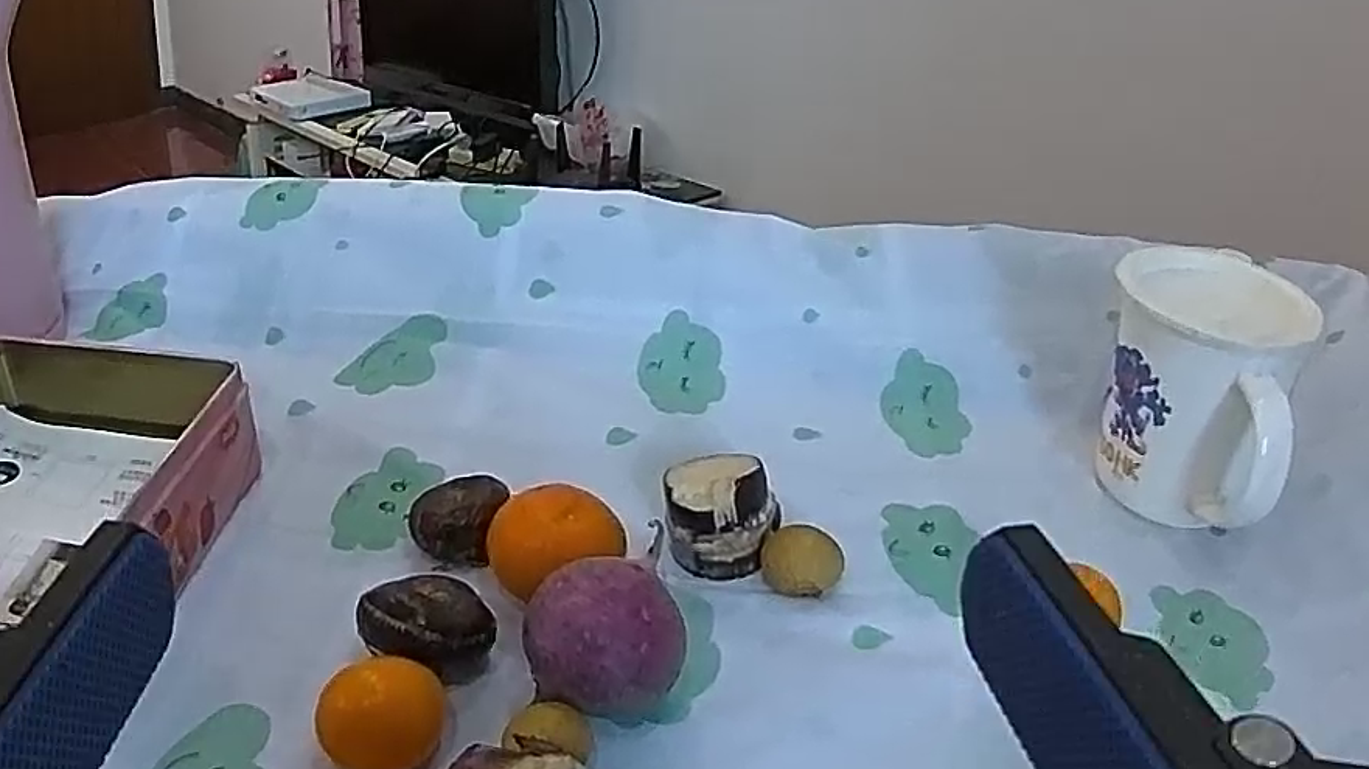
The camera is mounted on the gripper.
Can you estimate how wide the purple round fruit actually is? (in cm)

4.7 cm wide.

Depth to the white mug, please. (in cm)

I'd estimate 31.8 cm.

How far is the purple round fruit from where the picture was taken? (in cm)

Approximately 25.4 cm.

